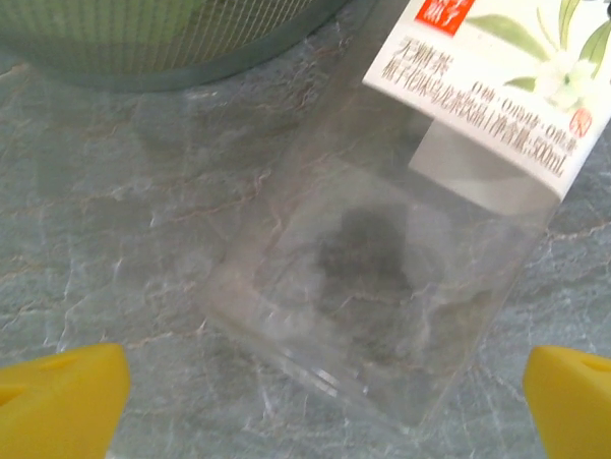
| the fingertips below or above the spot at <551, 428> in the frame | Above |
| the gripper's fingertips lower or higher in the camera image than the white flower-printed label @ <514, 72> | Lower |
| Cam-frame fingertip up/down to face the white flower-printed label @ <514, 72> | Up |
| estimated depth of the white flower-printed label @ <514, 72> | 9.4 centimetres |
